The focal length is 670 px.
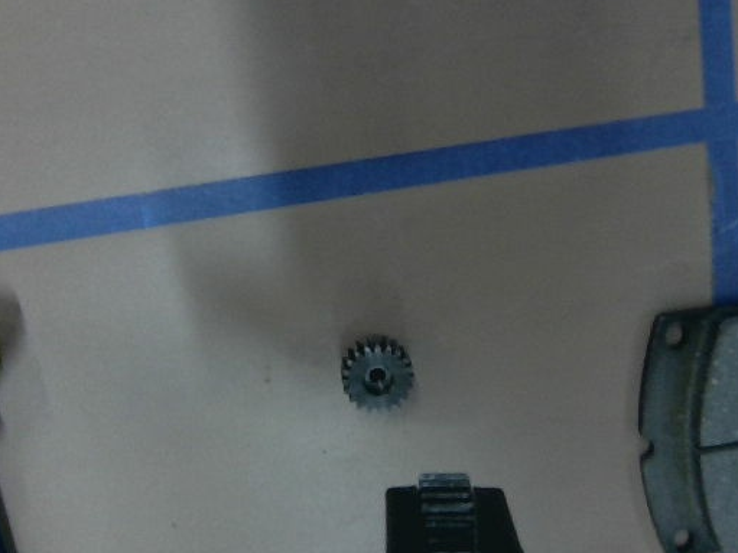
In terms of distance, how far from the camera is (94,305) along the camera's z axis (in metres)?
0.189

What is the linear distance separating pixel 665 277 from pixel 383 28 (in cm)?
11.1

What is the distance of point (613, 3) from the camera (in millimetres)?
182

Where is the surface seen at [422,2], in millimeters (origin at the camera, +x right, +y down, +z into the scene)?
(14, -73, 178)

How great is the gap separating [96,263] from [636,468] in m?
0.177

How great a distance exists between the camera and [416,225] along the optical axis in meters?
0.191

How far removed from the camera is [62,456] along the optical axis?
0.197 metres

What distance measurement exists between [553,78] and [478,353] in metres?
0.082

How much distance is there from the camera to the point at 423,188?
0.189 metres

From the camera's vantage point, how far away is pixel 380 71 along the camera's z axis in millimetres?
181

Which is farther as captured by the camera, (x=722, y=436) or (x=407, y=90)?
(x=722, y=436)

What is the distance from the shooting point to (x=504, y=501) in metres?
0.147

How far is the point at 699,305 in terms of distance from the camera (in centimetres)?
20.3

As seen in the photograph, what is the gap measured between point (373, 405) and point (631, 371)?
0.082 metres

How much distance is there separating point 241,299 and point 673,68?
13.9cm

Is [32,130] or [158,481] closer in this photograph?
[32,130]

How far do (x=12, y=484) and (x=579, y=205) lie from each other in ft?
0.607

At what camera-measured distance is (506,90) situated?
18.5 centimetres

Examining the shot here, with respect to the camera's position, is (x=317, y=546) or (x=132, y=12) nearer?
(x=132, y=12)

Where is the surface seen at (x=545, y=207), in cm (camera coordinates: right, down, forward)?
(5.1, -2.0, 19.3)

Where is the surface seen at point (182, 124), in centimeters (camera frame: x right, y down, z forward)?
(-4.9, -4.0, 18.0)
